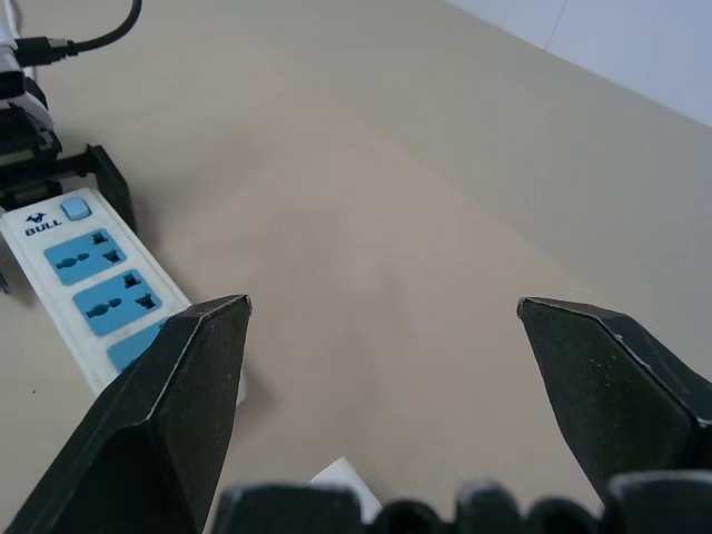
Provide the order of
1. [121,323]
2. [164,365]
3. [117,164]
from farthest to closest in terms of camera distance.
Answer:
[117,164] → [121,323] → [164,365]

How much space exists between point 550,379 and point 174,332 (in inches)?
2.90

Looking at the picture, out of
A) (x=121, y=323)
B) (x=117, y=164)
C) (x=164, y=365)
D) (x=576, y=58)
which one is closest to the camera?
(x=164, y=365)

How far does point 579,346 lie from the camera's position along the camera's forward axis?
7.9cm

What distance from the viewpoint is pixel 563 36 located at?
0.570 m

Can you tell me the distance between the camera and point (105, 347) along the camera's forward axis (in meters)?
0.207

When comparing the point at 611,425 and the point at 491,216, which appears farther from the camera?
the point at 491,216

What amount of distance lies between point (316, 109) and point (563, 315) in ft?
1.300

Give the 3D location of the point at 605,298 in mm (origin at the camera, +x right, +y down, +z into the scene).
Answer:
(176, 22, 298)

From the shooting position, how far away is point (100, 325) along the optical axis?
0.215m

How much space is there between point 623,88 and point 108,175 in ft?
1.939

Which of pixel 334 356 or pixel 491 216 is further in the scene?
pixel 491 216

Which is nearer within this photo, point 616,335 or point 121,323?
point 616,335

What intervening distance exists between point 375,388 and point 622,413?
17.5cm

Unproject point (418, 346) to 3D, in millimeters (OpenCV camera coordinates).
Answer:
(40, 46, 257)

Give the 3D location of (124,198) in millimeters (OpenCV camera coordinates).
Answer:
(-149, -45, 288)

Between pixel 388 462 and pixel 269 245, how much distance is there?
16.1 centimetres

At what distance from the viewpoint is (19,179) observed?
270mm

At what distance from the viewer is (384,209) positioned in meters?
0.342

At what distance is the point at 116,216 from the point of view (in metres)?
0.271

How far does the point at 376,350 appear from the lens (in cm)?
25.2

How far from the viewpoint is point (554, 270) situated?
0.314 metres
